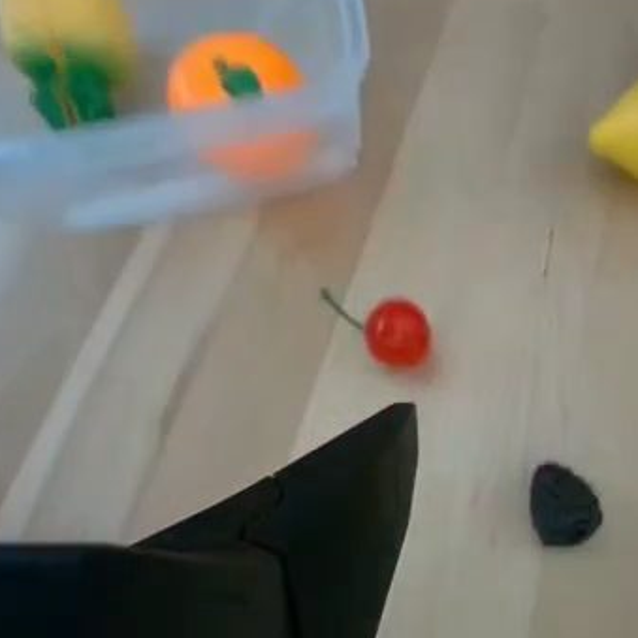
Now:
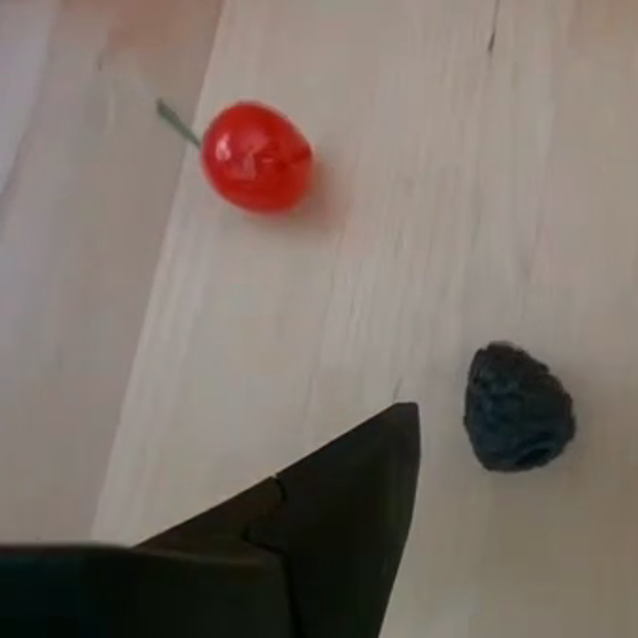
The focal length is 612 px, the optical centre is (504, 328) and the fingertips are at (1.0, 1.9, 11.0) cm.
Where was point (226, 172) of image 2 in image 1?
[381, 339]
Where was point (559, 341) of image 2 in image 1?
[588, 463]
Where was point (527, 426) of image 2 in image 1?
[574, 513]
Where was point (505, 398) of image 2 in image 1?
[557, 495]
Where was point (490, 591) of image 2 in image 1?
[542, 631]
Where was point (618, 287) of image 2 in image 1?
[626, 430]
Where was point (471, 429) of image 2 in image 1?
[534, 516]
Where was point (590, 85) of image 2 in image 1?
[607, 303]
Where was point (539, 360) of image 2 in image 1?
[576, 474]
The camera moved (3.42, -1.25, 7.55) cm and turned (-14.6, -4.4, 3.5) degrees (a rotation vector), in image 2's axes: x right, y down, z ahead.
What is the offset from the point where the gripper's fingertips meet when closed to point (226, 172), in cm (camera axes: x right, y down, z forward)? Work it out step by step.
Match in image 1: (381, 339)
Lens distortion: small
With the camera's turn undone = (381, 339) rotated by (14.6, 4.4, -3.5) degrees = (423, 187)
Shift in x = 423 - 226 = 197 px
Pixels from centre = 423 - 504 = -81 px
Depth = (focal length · move right - pixels from centre · move ahead) / shift = (612 · 3.42 - (-81) · 7.55) / 197 = (2093.04 - (-611.55)) / 197 = 2704.59 / 197 = 13.7 cm
Right of the camera = (x - centre x) · depth / focal length = (226 - 504) · 13.7 / 612 = -6.2 cm
Down from the camera = (y - centre y) · depth / focal length = (172 - 328) · 13.7 / 612 = -3.5 cm
From the fingertips = (right, down, depth) - fingertips = (-6.2, -3.5, 13.7) - (1.0, 1.9, 11.0) = (-7.2, -5.4, 2.7) cm
Between the fingers? no
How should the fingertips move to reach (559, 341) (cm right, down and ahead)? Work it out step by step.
Match in image 1: (588, 463)
Lens distortion: small
With the camera's turn undone = (588, 463) rotated by (14.6, 4.4, -3.5) degrees = (638, 299)
Shift in x = 638 - 559 = 79 px
Pixels from centre = 638 - 504 = 134 px
Depth = (focal length · move right - pixels from centre · move ahead) / shift = (612 · 3.42 - 134 · 7.55) / 79 = (2093.04 - 1011.7) / 79 = 1081.34 / 79 = 13.7 cm
Right of the camera = (x - centre x) · depth / focal length = (559 - 504) · 13.7 / 612 = 1.2 cm
Down from the camera = (y - centre y) · depth / focal length = (341 - 328) · 13.7 / 612 = 0.3 cm
From the fingertips = (right, down, depth) - fingertips = (1.2, 0.3, 13.7) - (1.0, 1.9, 11.0) = (0.2, -1.6, 2.7) cm
Between the fingers? no
